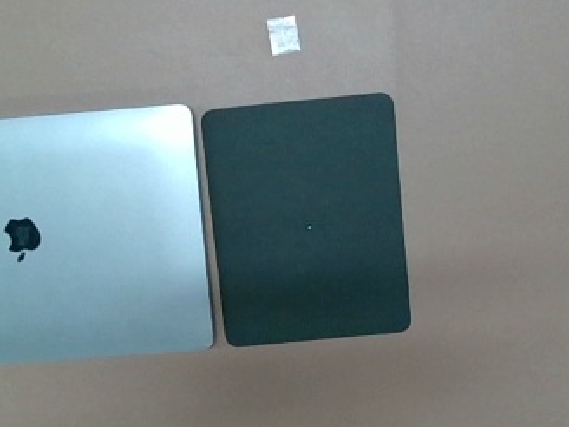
(1) Depth reading at the point at (x=54, y=389)?
Solution: 60.1 centimeters
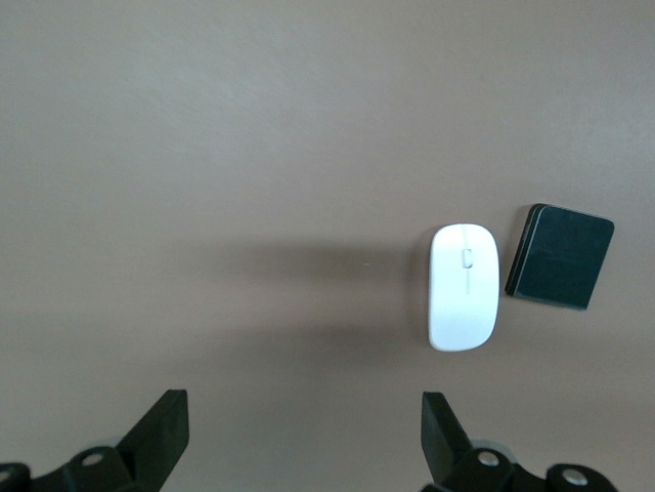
(2) Depth reading at the point at (x=101, y=84)?
Solution: 28.8 centimeters
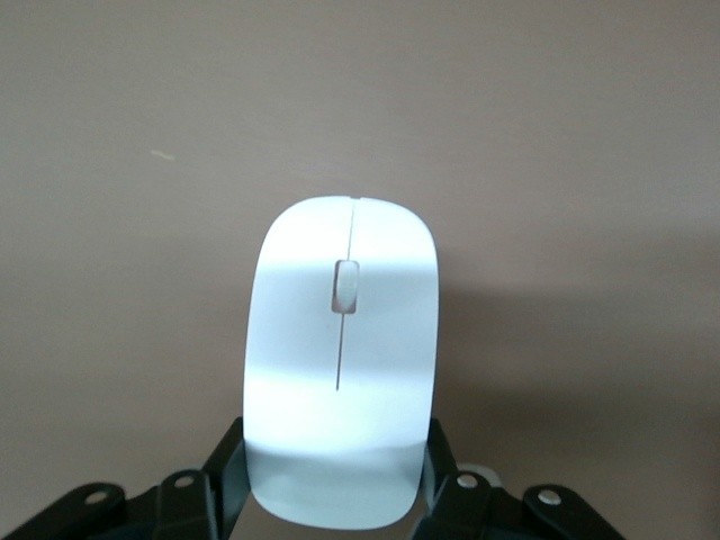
(3) Depth reading at the point at (x=145, y=509)?
Solution: 11.0 centimeters
